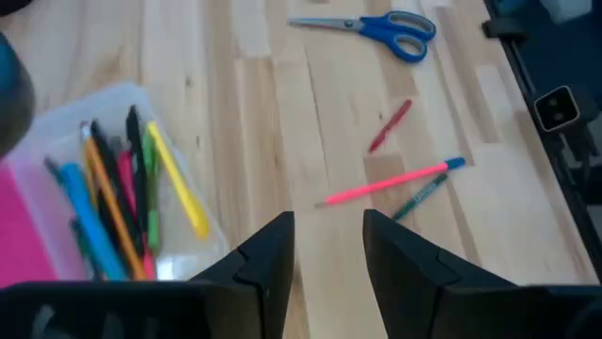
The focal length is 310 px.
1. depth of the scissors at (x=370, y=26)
Looks like 39.7 centimetres.
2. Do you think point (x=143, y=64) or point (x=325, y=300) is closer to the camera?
Point (x=325, y=300), it seems.
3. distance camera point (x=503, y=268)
Around 32.2 centimetres.
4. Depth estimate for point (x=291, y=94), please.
The camera is 36.6 centimetres from point (x=291, y=94).
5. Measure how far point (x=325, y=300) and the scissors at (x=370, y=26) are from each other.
Roughly 33.8 centimetres in a straight line.
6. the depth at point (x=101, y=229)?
The camera is 27.7 centimetres from point (x=101, y=229).
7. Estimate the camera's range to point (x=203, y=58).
Roughly 37.1 centimetres from the viewpoint.
